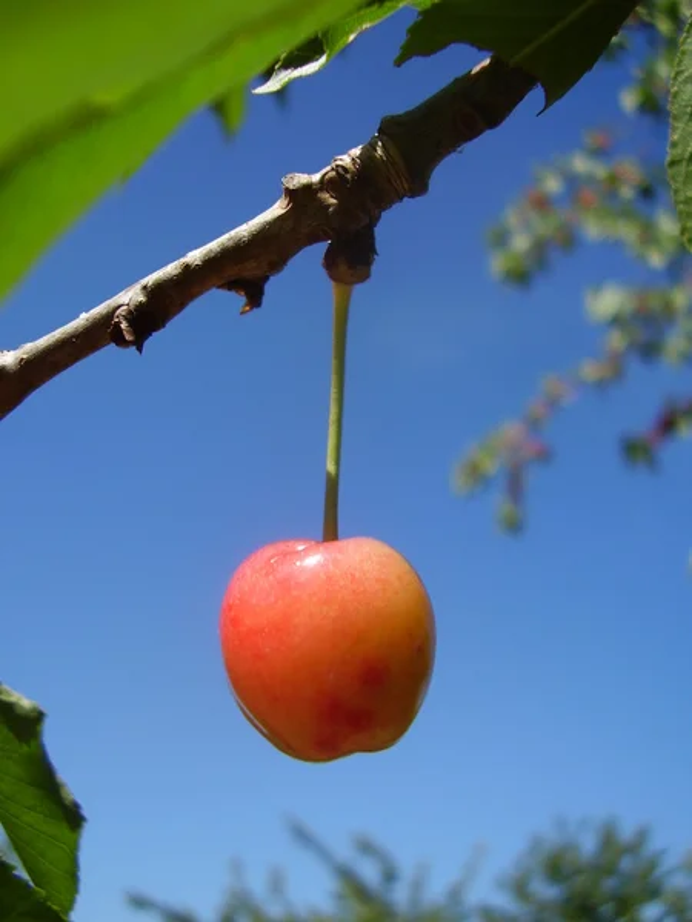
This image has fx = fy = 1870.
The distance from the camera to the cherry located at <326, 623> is 183 millimetres.
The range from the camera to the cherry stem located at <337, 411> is 197 millimetres.
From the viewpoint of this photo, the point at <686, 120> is 159 millimetres away.
